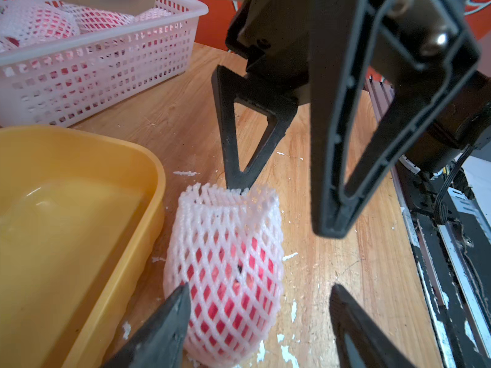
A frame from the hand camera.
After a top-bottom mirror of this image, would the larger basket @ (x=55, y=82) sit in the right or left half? left
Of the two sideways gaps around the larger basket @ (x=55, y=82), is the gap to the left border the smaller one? yes
